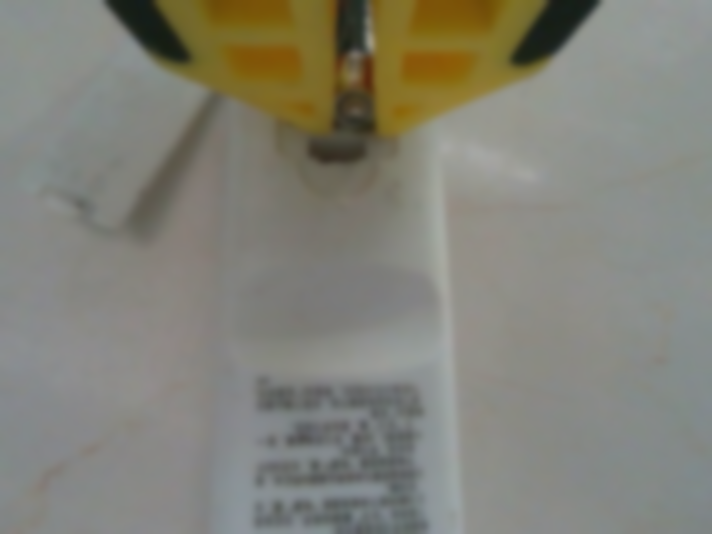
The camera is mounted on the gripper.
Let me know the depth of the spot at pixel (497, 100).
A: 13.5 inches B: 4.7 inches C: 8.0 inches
B: 4.7 inches

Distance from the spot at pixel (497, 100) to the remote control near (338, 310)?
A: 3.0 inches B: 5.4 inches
A: 3.0 inches

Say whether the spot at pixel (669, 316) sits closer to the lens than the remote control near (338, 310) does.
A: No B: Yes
A: No

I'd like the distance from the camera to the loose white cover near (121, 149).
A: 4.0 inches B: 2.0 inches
A: 4.0 inches

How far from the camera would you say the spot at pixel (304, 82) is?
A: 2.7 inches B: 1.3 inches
A: 2.7 inches

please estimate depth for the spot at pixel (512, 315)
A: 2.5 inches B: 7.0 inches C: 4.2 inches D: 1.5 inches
C: 4.2 inches

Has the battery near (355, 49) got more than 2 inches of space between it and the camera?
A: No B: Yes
B: Yes

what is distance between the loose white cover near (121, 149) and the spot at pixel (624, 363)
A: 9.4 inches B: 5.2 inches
B: 5.2 inches

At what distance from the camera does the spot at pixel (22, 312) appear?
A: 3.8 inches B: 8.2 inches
A: 3.8 inches

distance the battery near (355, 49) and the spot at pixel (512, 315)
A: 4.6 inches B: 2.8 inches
B: 2.8 inches

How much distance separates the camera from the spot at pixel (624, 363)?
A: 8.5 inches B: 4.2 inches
B: 4.2 inches

